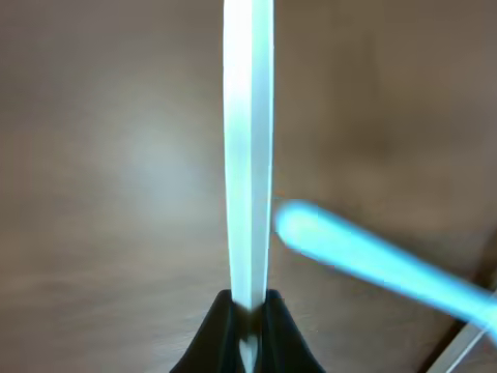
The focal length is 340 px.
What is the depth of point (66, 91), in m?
0.189
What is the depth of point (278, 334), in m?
0.067
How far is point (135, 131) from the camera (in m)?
0.184
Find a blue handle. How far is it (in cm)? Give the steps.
Location: (317, 233)
Opposite edges: (276, 214), (487, 316)
Size in pixels = √((487 - 276)² + (316 - 214)²) = 234 px
Physical size ≈ 10.7 cm
Distance from the camera = focal length · physical size / size in pixels = 340 · 10.7 / 234 = 15.5 cm
